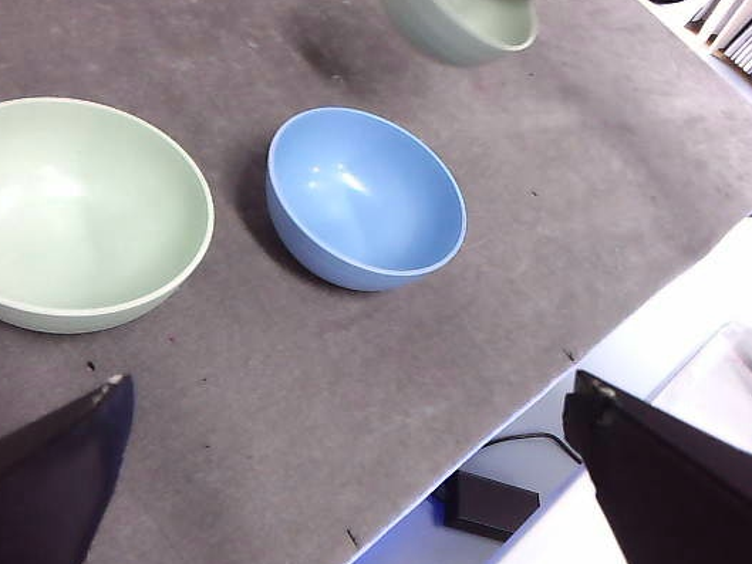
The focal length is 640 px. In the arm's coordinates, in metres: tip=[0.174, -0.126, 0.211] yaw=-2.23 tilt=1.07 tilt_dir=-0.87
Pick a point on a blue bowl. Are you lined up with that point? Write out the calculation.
Blue bowl: at (367, 201)
Where the gripper would land if it went straight down: below the image
Error right in the image ≈ 0.087 m
Error up in the image ≈ 0.271 m
Image right, in the arm's axes = (cos(yaw), sin(yaw)) = (cos(-2.23), sin(-2.23)) = (-0.612, -0.790)
Image up, in the arm's axes = (-sin(yaw), cos(yaw)) = (0.790, -0.612)
Move = error right · image right + error up · image up = 0.087 · (-0.612, -0.790) + 0.271 · (0.790, -0.612) = (0.161, -0.235) m
Goal = tip + move = (0.174, -0.126) + (0.161, -0.235) = (0.335, -0.361) m
Distance to move = √(0.161² + (-0.235)²) = 0.285 m
Lined up (within 0.02 m)? 0.285 ≥ 0.02, so no
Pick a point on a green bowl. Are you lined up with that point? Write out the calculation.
Green bowl: at (60, 215)
Where the gripper would land if it went straight down: below the image
Error right in the image ≈ -0.104 m
Error up in the image ≈ 0.194 m
Image right, in the arm's axes = (cos(yaw), sin(yaw)) = (cos(-2.23), sin(-2.23)) = (-0.612, -0.790)
Image up, in the arm's axes = (-sin(yaw), cos(yaw)) = (0.790, -0.612)
Move = error right · image right + error up · image up = -0.104 · (-0.612, -0.790) + 0.194 · (0.790, -0.612) = (0.217, -0.037) m
Goal = tip + move = (0.174, -0.126) + (0.217, -0.037) = (0.391, -0.163) m
Distance to move = √(0.217² + (-0.037)²) = 0.220 m
Lined up (within 0.02 m)? 0.220 ≥ 0.02, so no
